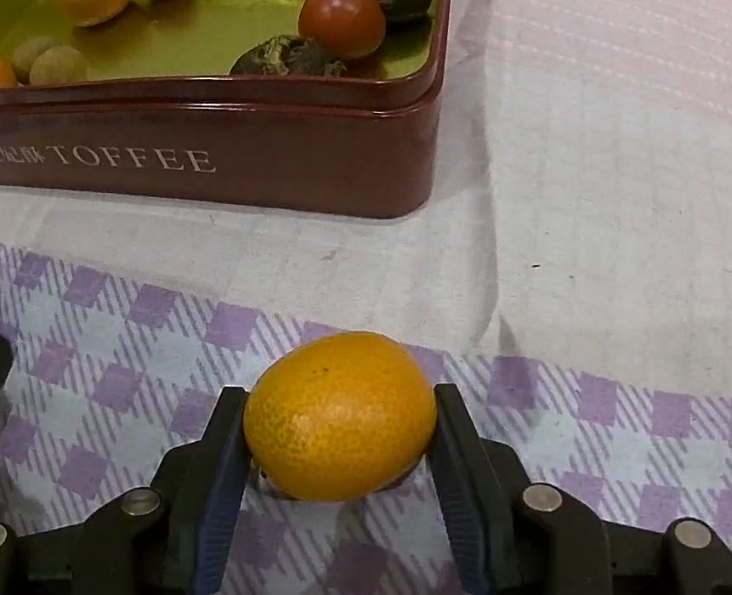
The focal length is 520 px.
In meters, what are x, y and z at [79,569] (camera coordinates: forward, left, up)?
(0.060, 0.040, -0.040)

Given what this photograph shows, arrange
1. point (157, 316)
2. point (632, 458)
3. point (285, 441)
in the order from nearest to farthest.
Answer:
point (285, 441)
point (632, 458)
point (157, 316)

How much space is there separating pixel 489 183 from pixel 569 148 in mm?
34

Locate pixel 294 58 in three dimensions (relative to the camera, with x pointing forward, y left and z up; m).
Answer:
(0.149, 0.021, 0.073)

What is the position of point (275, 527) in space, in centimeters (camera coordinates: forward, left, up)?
(11.7, 2.1, -5.6)

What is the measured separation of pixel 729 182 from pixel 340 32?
0.494 ft

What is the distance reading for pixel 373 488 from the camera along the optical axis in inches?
3.97

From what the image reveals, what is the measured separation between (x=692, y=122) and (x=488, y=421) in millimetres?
145

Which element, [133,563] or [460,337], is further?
[460,337]

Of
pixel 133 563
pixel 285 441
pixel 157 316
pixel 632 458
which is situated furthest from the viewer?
pixel 157 316

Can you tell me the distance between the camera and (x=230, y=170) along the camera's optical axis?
142 millimetres

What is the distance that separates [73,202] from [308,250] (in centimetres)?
8.8

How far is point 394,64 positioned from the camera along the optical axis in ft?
0.60

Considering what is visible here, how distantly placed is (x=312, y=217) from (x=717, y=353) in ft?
0.43

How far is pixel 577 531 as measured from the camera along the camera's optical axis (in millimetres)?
71

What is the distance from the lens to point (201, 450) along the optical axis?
93 millimetres

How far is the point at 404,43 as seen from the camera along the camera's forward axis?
0.617 feet

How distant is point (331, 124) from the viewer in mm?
121

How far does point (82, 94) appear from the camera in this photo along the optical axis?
119 millimetres

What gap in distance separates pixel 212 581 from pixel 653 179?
17.1cm

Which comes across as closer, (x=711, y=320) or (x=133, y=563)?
(x=133, y=563)

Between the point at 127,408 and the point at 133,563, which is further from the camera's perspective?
the point at 127,408

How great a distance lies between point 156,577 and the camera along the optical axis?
66 millimetres
